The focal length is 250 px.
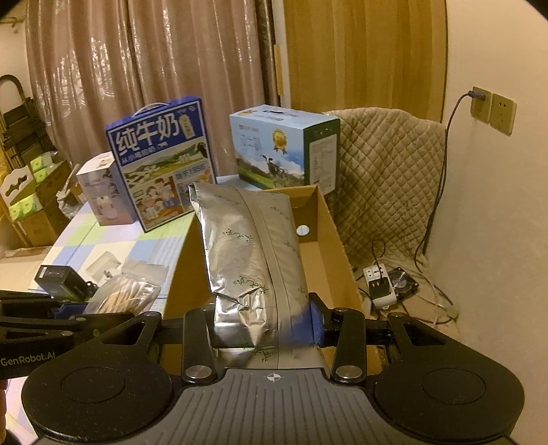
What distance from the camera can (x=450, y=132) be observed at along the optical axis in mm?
625

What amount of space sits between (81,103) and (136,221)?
1.44 metres

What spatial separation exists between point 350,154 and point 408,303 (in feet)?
1.64

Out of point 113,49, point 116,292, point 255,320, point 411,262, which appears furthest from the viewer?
point 113,49

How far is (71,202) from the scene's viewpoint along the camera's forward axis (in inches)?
42.01

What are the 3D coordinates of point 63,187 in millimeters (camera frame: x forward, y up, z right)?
(1036, 274, -1151)

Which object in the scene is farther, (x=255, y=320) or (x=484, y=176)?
(x=484, y=176)

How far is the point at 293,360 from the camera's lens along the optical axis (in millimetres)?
108

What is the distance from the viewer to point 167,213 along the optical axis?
61.0 centimetres

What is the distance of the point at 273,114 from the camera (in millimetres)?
579

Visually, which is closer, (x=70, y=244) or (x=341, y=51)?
(x=341, y=51)

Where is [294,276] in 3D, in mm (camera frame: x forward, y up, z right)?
(122, -19, 10)

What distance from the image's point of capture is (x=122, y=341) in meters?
0.07

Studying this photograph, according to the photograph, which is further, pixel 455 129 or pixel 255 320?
pixel 455 129

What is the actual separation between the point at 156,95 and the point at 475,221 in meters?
1.72

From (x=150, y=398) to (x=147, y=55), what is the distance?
1721mm

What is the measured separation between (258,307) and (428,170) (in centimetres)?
81.6

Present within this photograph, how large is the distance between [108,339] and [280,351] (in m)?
0.07

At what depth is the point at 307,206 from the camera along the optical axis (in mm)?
461

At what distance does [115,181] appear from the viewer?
550 millimetres

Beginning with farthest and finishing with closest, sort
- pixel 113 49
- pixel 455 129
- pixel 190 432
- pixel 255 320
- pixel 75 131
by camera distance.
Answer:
1. pixel 75 131
2. pixel 113 49
3. pixel 455 129
4. pixel 255 320
5. pixel 190 432

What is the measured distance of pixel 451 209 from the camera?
2.267 ft

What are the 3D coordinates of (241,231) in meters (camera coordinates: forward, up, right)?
(0.127, 0.002, -0.016)
